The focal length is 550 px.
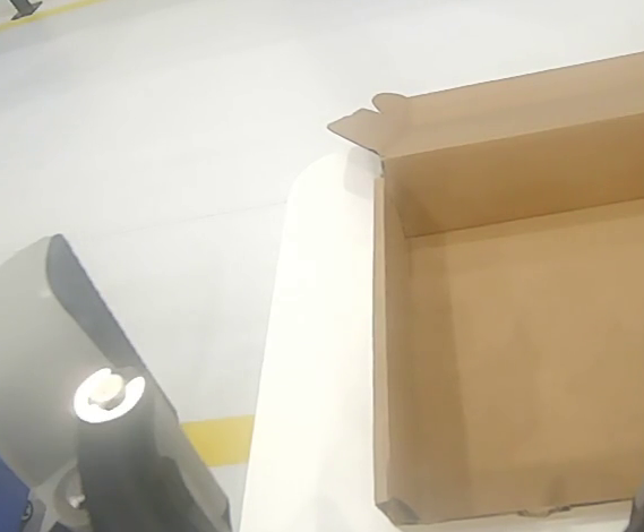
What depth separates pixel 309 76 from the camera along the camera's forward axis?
203.0 cm

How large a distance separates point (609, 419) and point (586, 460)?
1.07 inches

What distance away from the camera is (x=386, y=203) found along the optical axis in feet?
1.19

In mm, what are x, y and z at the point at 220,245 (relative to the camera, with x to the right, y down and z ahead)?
(-291, -62, 1642)

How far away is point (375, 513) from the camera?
306 mm

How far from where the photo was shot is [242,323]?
1442mm

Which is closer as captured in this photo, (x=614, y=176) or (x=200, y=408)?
(x=614, y=176)

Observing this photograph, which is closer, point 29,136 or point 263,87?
point 263,87

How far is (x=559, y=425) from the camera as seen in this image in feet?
0.96

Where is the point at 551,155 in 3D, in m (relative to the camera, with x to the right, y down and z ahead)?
(0.158, -0.076, 0.353)

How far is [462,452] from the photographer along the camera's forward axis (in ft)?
1.00

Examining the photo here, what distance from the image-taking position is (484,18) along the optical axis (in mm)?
1903

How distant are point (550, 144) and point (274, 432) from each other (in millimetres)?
264

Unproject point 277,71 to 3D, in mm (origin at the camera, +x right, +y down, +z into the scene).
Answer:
(-171, -752, 2119)

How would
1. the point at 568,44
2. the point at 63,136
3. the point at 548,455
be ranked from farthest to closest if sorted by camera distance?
the point at 63,136, the point at 568,44, the point at 548,455

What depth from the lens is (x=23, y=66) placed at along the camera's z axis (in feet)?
9.63

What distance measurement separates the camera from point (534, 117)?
38.2 centimetres

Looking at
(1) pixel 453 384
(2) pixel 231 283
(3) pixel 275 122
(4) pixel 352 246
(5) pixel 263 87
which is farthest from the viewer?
(5) pixel 263 87

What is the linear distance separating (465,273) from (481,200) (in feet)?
0.18

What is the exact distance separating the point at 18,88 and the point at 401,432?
3.05 meters

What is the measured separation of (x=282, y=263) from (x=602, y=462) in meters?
0.26

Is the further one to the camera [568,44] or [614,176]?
[568,44]

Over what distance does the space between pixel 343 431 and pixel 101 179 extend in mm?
1933
